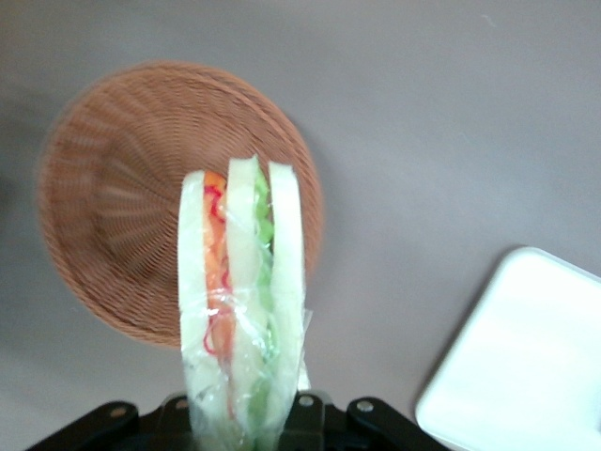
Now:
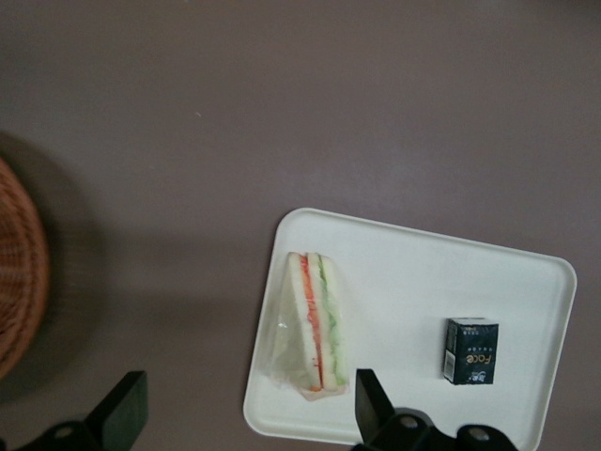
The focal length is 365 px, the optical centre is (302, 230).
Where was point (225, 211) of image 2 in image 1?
[457, 232]
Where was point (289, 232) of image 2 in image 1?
[510, 266]
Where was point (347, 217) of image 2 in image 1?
[571, 266]
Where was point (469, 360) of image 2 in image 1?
out of view
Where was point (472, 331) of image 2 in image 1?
out of view
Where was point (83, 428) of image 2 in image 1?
on the gripper
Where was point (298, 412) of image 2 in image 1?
[459, 424]
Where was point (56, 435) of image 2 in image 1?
on the gripper
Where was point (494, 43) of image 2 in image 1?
out of view
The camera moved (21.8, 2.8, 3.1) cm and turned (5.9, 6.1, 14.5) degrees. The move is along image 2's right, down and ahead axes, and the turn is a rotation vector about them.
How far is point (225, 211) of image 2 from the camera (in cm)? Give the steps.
In image 1: (457, 232)
Lens distortion: small
With the camera's turn undone = (457, 232) rotated by (-5.9, -6.1, -14.5) degrees = (414, 236)
Shift in x = 414 - 225 = 189 px
Pixels from centre = 414 - 302 = 112 px
Depth = (focal length * move right - pixels from centre * move ahead) / shift = (365 * 21.8 - 112 * 3.1) / 189 = (7957 - 347.2) / 189 = 7609.8 / 189 = 40.3 cm
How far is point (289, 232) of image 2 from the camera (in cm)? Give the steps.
In image 1: (510, 266)
Lens distortion: small
With the camera's turn undone = (510, 266) rotated by (-5.9, -6.1, -14.5) degrees = (470, 255)
Shift in x = 470 - 289 = 181 px
Pixels from centre = 470 - 302 = 168 px
Depth = (focal length * move right - pixels from centre * move ahead) / shift = (365 * 21.8 - 168 * 3.1) / 181 = (7957 - 520.8) / 181 = 7436.2 / 181 = 41.1 cm
